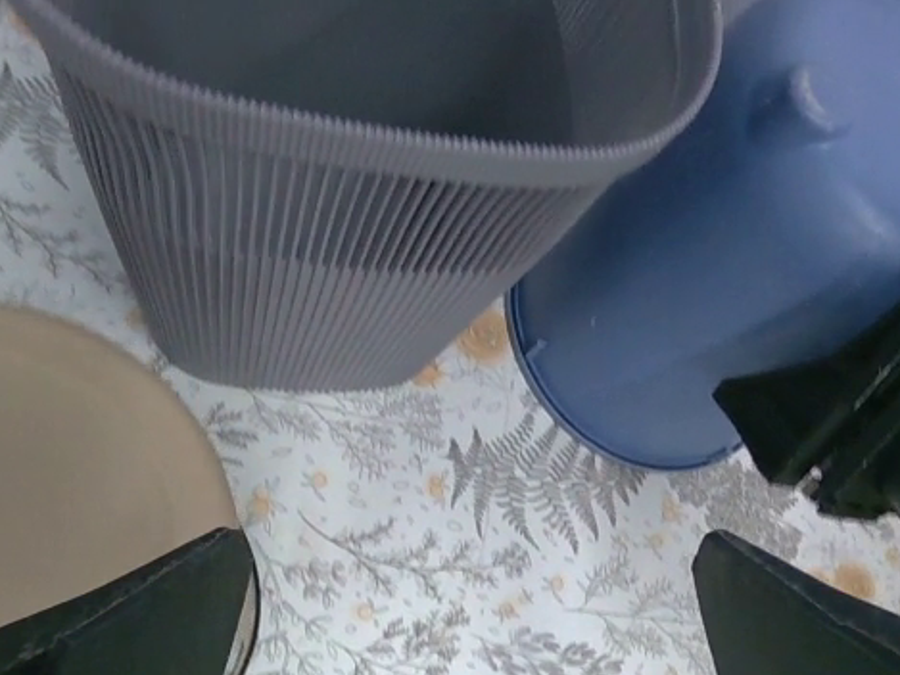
How far is the blue container @ [860, 167] from my fingertips in meters? Answer: The gap is 0.287 m.
Along the gripper's pointing direction, would the large container @ [332, 163] lie beyond a 0.1 m advance? Write 1 for yes and 0 for no. Answer: 1
can u tell if the large container @ [332, 163] is left or right of gripper Answer: The large container @ [332, 163]? left.
